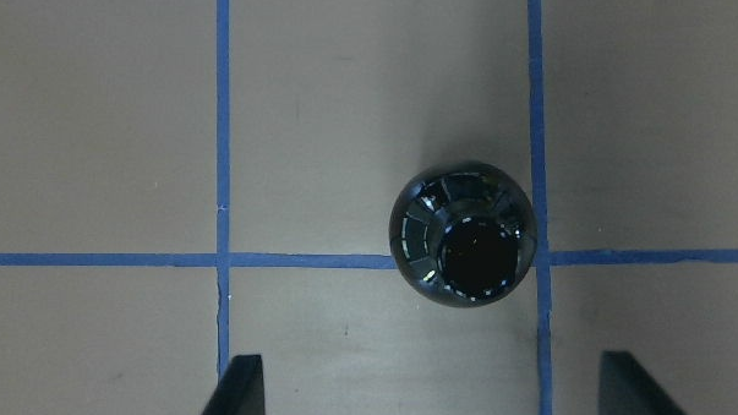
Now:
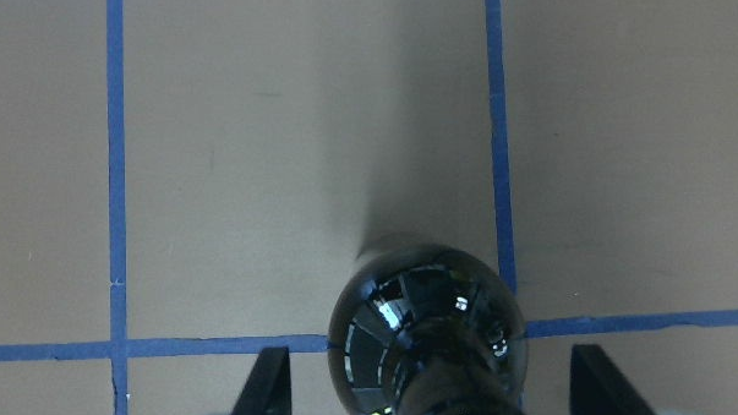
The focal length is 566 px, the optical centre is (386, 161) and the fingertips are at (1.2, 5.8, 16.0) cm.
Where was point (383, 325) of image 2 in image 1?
[428, 212]
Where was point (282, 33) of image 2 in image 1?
[356, 8]
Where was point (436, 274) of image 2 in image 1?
[471, 179]
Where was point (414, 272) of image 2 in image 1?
[453, 176]
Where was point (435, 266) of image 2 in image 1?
[470, 173]
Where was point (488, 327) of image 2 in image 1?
[507, 218]
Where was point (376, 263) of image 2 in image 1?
[423, 174]
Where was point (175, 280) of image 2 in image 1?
[267, 207]
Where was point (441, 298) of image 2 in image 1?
[473, 190]
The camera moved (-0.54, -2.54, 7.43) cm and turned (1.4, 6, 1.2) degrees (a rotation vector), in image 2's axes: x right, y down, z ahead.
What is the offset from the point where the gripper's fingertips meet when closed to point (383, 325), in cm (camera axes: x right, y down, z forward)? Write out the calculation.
Same point in image 1: (428, 212)
Lens distortion: small
With the camera's turn undone = (428, 212) rotated by (-1.4, -6, -1.2) degrees = (370, 226)
Shift in y = 226 - 325 = -99 px
Pixels from centre = 226 - 161 = 65 px
Depth = (focal length · move down - pixels from centre · move ahead) / shift = (566 · (-2.54) - 65 · 7.43) / (-99) = (-1437.64 - 482.95) / (-99) = -1920.59 / (-99) = 19.4 cm
Right of the camera = (x - centre x) · depth / focal length = (383 - 386) · 19.4 / 566 = -0.1 cm
Down from the camera = (y - centre y) · depth / focal length = (325 - 161) · 19.4 / 566 = 5.6 cm
Offset = (right, down, depth) - fingertips = (-0.1, 5.6, 19.4) - (1.2, 5.8, 16.0) = (-1.3, -0.2, 3.4) cm
Between the fingers? no
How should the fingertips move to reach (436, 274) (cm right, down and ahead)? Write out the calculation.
Same point in image 1: (471, 179)
Lens distortion: small
With the camera's turn undone = (471, 179) rotated by (-1.4, -6, -1.2) degrees = (412, 191)
Shift in y = 191 - 274 = -83 px
Pixels from centre = 191 - 161 = 30 px
Depth = (focal length · move down - pixels from centre · move ahead) / shift = (566 · (-2.54) - 30 · 7.43) / (-83) = (-1437.64 - 222.9) / (-83) = -1660.54 / (-83) = 20.0 cm
Right of the camera = (x - centre x) · depth / focal length = (436 - 386) · 20.0 / 566 = 1.8 cm
Down from the camera = (y - centre y) · depth / focal length = (274 - 161) · 20.0 / 566 = 4.0 cm
Offset = (right, down, depth) - fingertips = (1.8, 4.0, 20.0) - (1.2, 5.8, 16.0) = (0.6, -1.8, 4.0) cm
Between the fingers? no
